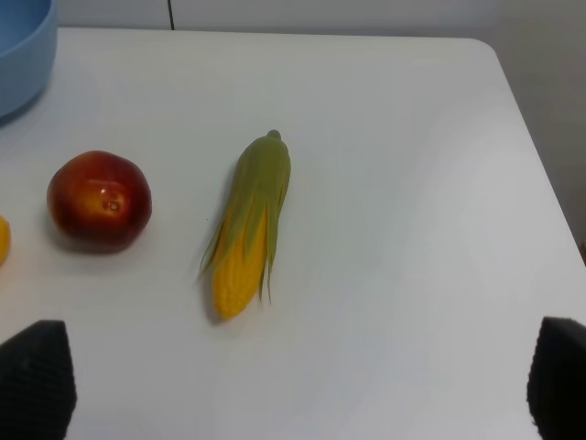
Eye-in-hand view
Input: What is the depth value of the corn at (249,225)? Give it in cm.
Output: I'd estimate 44.2 cm.
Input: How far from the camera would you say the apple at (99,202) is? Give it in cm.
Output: 41.7 cm from the camera.
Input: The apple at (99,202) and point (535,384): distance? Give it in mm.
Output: It's about 358 mm.
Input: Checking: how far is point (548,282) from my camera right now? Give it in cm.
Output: About 47.4 cm.
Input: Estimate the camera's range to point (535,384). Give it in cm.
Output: Roughly 12.2 cm from the viewpoint.
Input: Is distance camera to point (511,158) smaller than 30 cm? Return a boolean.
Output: False
